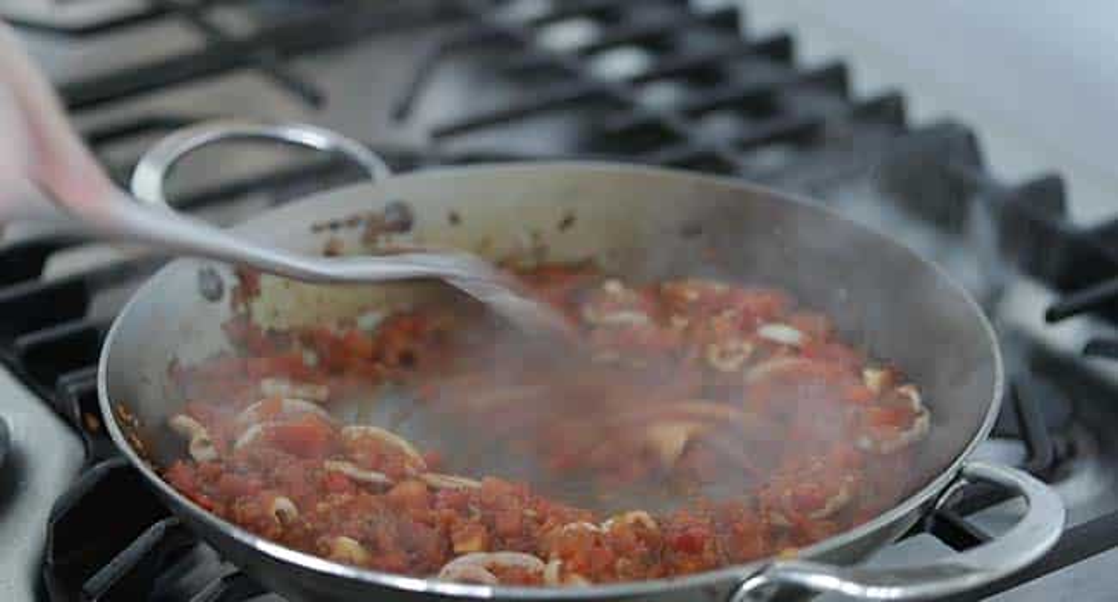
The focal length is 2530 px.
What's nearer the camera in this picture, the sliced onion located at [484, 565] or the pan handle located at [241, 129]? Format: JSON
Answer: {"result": "sliced onion"}
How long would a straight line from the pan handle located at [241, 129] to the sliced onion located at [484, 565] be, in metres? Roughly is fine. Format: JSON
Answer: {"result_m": 0.23}
